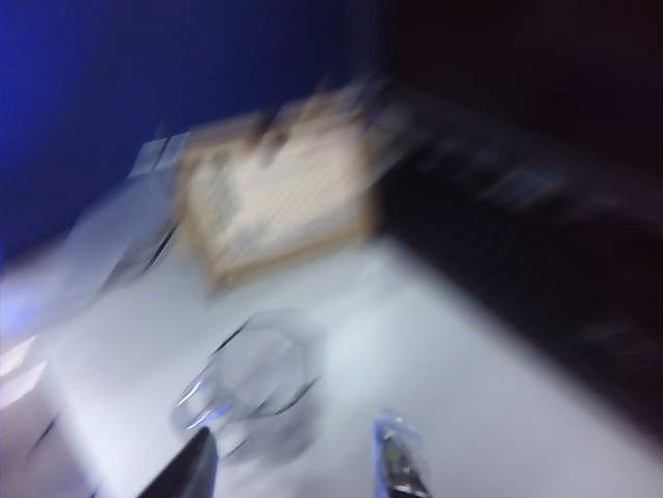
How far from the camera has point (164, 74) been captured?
0.58 meters

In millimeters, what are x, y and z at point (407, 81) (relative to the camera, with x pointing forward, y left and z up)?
(465, -75, 164)

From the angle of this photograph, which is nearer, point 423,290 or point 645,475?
point 645,475

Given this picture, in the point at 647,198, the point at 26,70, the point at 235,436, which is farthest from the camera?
the point at 26,70

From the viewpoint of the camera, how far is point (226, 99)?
0.66 metres

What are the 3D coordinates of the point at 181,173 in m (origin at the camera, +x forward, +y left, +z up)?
(0.470, 0.148, 0.074)

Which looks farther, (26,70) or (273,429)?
(26,70)

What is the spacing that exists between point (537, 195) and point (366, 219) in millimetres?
201

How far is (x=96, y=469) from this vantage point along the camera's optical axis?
41.6 centimetres

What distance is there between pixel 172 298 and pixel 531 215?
0.41 metres

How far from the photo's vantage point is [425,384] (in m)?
0.45

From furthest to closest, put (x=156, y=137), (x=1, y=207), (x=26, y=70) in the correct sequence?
(x=156, y=137)
(x=1, y=207)
(x=26, y=70)

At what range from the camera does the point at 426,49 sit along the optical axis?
430mm

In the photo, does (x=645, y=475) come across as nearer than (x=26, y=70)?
Yes

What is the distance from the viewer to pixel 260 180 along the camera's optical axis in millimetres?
495

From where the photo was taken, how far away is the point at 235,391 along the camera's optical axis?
458 millimetres

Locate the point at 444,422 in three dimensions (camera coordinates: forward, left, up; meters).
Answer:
(0.423, -0.101, -0.155)

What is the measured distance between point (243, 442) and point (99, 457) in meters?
0.13

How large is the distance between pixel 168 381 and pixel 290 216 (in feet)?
0.68

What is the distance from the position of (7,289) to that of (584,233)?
0.65 metres

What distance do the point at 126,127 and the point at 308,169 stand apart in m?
0.25

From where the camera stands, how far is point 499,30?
14.89 inches

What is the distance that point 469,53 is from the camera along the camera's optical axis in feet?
1.33
